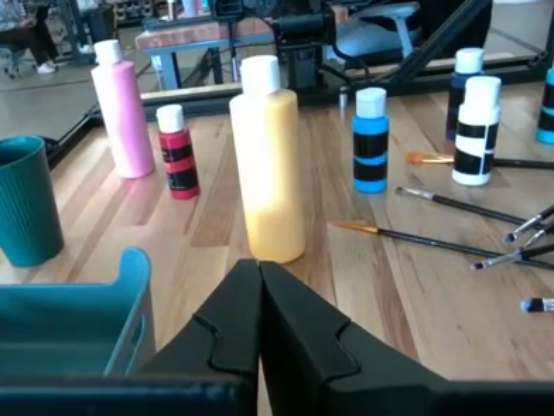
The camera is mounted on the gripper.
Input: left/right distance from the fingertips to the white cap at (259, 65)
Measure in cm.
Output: 1.9 centimetres to the right
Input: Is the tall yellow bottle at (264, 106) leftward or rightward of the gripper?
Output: Right
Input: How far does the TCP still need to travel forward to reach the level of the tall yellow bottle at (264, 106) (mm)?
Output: 231 millimetres
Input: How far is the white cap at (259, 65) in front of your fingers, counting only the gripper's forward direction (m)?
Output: 0.237 metres
